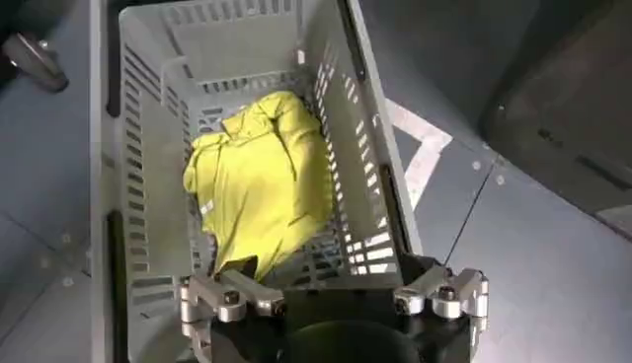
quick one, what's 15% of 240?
15% of 240 is 36.
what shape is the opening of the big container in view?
It's roughly rectangular.
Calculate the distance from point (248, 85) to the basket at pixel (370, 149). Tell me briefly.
My estimate is 31.4 cm.
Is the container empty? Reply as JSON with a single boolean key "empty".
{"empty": false}
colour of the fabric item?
bright yellow
